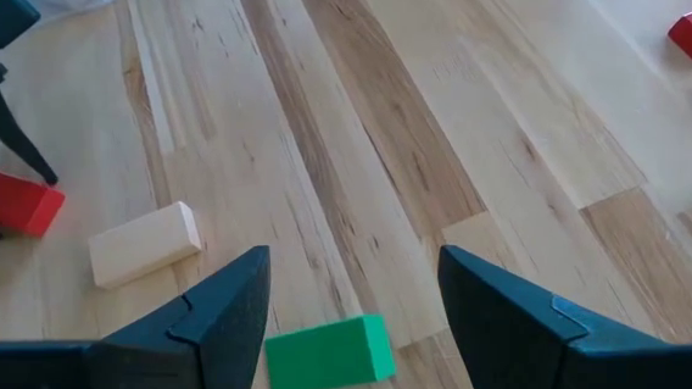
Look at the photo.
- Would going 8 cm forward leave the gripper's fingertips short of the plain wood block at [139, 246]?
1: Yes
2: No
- 1
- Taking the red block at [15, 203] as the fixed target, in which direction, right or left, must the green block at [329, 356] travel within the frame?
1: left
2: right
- 1
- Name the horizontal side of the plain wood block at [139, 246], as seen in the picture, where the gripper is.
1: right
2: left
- 1
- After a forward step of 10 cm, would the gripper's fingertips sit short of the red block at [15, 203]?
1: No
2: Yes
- 2
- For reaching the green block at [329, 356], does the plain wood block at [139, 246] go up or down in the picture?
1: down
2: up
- 1
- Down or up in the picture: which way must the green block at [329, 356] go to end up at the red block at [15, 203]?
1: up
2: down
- 1
